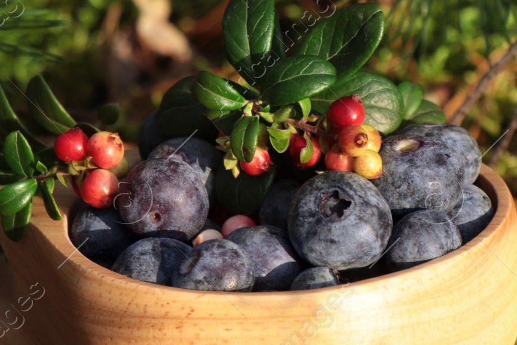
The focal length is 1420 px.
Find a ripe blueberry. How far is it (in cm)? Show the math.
Pixel: (339, 222)
Endpoints: (291, 206), (388, 237)
Size in pixels = √((388 − 291)² + (237 − 206)²) = 102 px
Physical size ≈ 1.7 cm
Distance = focal length × physical size ÷ size in pixels = 1420 × 1.7 ÷ 102 = 23.7 cm
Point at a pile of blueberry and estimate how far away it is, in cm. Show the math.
Pixel: (294, 213)
Endpoints: (72, 222), (487, 197)
Size in pixels = √((487 − 72)² + (222 − 197)²) = 416 px
Physical size ≈ 7.3 cm
Distance = focal length × physical size ÷ size in pixels = 1420 × 7.3 ÷ 416 = 24.9 cm
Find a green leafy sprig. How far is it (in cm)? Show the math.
Pixel: (31, 156)
Endpoints: (7, 236), (51, 91)
Size in pixels = √((51 − 7)² + (236 − 91)²) = 152 px
Physical size ≈ 2.7 cm
Distance = focal length × physical size ÷ size in pixels = 1420 × 2.7 ÷ 152 = 25.2 cm
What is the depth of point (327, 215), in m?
0.240
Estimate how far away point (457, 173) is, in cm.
25.6
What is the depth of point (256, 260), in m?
0.246
